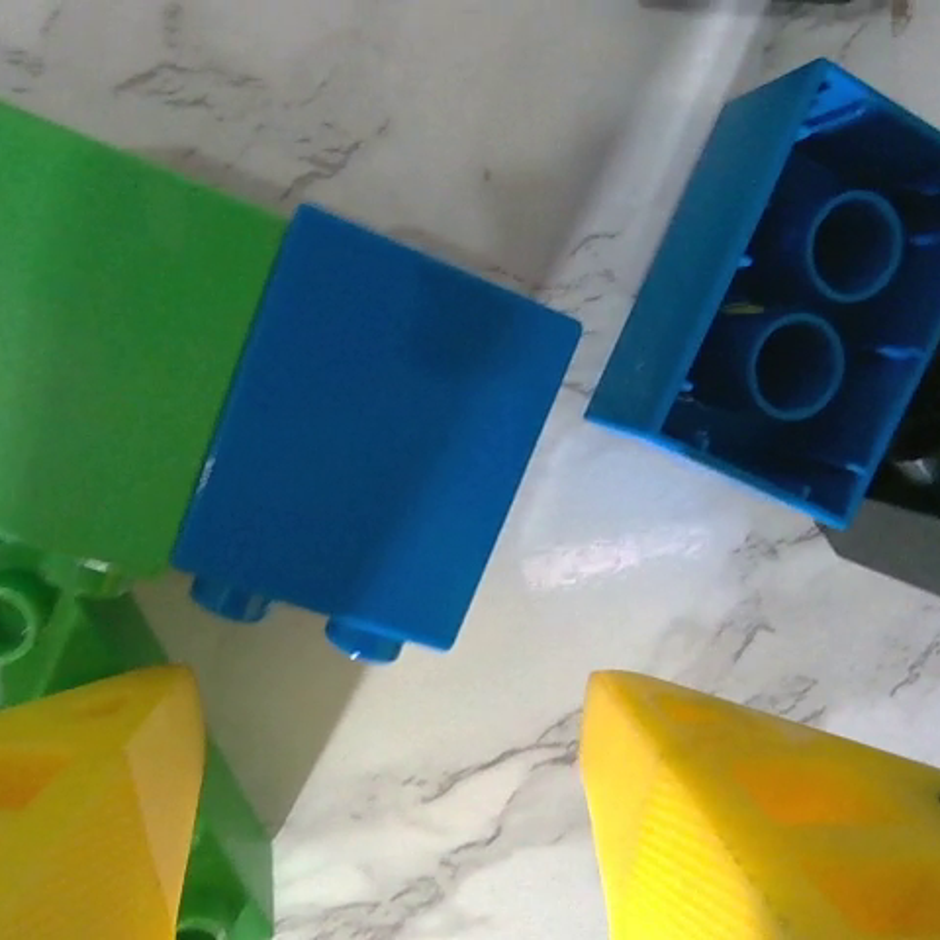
Prompt: up or down, tool frame, gripper line to the blue brick at (378, 451), how far
In centimetres, please. Roughly is fine. Tell me briefly.
Response: Looks like 4 cm up.

Prompt: which way to nudge the arm for the green brick at (55, 363), left or right
Tell me briefly.
Response: From what I can see, left.

Prompt: Could you estimate how far the green brick at (55, 363) is from the camera? In centimetres, please. Roughly is fine. Tell me briefly.
Response: Close to 7 cm.

